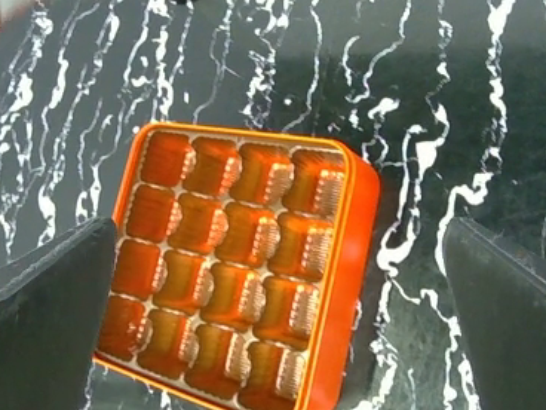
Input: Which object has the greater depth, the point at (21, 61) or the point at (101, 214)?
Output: the point at (21, 61)
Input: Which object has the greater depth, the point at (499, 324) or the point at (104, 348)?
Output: the point at (104, 348)
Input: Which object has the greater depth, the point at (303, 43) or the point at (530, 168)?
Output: the point at (303, 43)
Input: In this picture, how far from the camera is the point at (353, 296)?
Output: 39.8 centimetres
